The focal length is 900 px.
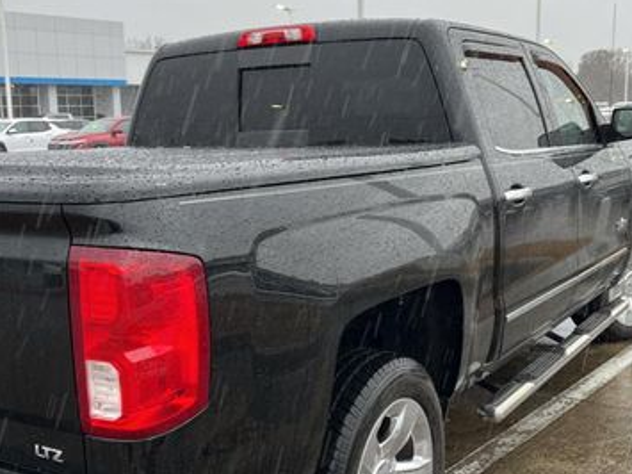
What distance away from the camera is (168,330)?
210cm

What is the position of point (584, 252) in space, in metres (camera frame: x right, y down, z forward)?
(1.42, 0.08, 4.78)

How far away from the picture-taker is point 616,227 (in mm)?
5371

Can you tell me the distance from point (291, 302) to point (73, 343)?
1.94 ft

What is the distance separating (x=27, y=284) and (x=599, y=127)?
4.01 meters

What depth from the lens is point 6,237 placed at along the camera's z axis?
2179mm

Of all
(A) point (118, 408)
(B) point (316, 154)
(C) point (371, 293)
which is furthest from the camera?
(B) point (316, 154)

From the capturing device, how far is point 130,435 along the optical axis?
2096 mm

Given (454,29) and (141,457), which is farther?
(454,29)

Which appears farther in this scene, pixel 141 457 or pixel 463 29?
pixel 463 29

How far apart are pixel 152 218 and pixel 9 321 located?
1.49ft

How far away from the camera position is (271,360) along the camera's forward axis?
237cm

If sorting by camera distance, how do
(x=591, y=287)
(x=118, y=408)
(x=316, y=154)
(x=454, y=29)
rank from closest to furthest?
(x=118, y=408) < (x=316, y=154) < (x=454, y=29) < (x=591, y=287)

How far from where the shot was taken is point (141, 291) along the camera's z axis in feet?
6.74

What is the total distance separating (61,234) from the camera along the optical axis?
210 centimetres

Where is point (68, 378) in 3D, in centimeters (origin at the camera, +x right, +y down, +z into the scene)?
(-59, 34, 213)

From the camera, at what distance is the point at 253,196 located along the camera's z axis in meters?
2.36

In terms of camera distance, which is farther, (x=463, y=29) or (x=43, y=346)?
(x=463, y=29)

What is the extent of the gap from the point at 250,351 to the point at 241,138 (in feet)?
7.21

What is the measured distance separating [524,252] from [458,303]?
2.08 feet

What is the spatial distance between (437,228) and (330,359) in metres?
0.77

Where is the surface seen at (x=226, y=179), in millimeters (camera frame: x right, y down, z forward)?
(-227, -147, 2301)

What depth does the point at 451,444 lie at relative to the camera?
4614 millimetres
